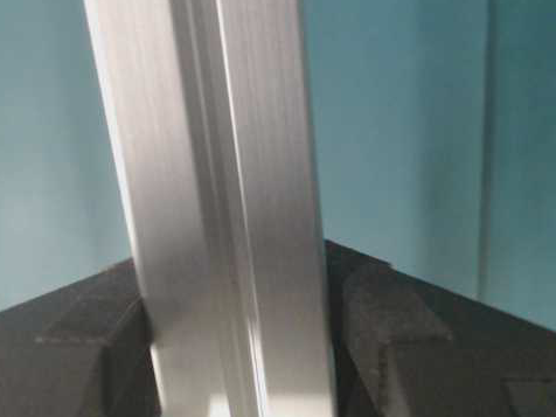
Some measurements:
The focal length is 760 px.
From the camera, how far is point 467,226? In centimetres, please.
49.1 cm
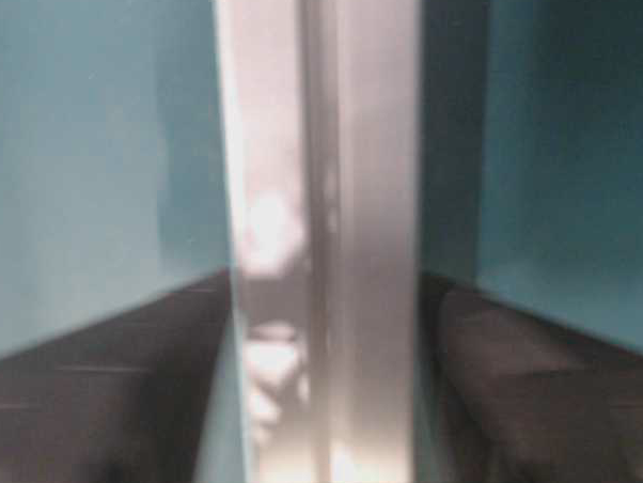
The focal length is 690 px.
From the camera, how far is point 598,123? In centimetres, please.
15.8 cm
